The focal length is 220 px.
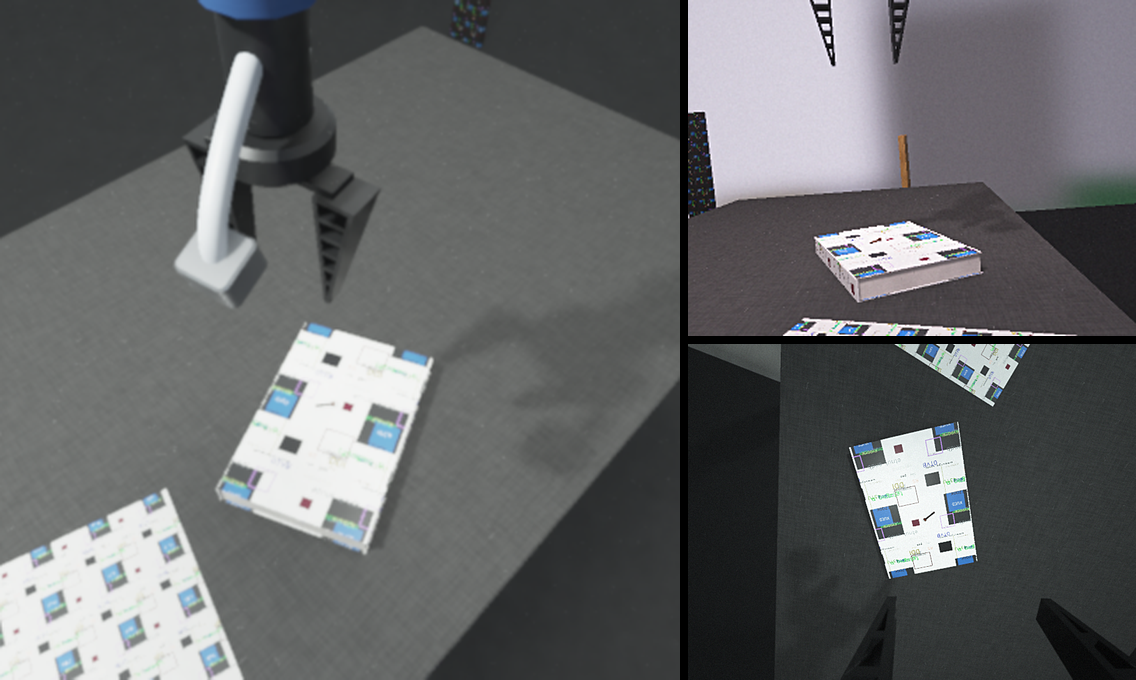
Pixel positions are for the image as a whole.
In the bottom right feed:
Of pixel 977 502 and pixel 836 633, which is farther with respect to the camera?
pixel 836 633

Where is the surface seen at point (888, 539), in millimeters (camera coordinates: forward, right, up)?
(353, -38, -43)

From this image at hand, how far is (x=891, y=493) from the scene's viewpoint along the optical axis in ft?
1.075

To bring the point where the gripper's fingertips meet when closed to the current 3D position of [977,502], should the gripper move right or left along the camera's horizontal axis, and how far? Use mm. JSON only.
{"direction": "right", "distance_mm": 79}

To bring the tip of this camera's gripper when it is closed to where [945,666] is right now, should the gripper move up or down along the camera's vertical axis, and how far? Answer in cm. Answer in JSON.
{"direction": "down", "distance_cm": 29.6}

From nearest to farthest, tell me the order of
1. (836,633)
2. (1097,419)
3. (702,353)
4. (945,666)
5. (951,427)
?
(951,427) → (1097,419) → (836,633) → (945,666) → (702,353)

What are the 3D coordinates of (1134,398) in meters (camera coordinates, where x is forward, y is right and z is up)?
(0.312, 0.316, 0.160)

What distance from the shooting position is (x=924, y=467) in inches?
12.41

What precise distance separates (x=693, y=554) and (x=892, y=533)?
1682 millimetres

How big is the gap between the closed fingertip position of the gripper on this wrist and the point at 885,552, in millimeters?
263

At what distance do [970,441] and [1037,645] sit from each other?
18.01 inches

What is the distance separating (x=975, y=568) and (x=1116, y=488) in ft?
0.857

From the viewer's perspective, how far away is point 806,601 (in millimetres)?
425

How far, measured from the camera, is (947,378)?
0.300 m

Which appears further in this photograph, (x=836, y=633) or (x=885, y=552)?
(x=836, y=633)

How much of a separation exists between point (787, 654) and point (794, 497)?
359mm

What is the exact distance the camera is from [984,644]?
0.471 metres

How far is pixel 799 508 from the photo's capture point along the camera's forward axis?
0.360m

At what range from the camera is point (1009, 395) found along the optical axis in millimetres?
308

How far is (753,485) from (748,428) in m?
0.298

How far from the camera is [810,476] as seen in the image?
0.343 meters

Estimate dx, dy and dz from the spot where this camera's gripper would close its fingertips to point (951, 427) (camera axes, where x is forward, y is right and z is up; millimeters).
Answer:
(188, 26, 162)

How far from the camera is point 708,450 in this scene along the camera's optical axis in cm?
115.4

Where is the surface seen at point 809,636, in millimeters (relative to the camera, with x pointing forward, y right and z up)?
(456, -213, -259)

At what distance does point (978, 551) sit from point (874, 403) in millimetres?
293

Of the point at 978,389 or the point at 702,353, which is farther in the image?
the point at 702,353

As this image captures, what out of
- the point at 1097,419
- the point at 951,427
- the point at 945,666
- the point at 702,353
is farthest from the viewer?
the point at 702,353
